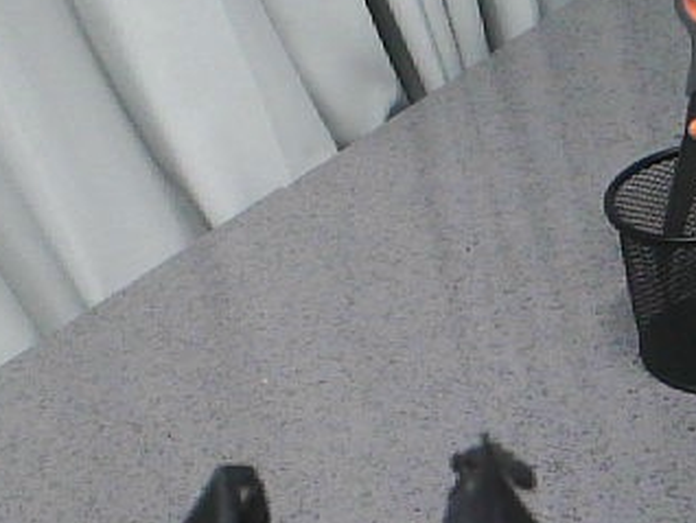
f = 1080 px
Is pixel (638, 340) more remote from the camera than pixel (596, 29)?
Nope.
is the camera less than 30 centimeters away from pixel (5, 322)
Nope.
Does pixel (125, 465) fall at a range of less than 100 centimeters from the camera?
Yep.
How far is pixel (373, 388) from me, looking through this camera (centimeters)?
62.3 centimeters.
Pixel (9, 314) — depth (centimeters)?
75.3 centimeters.
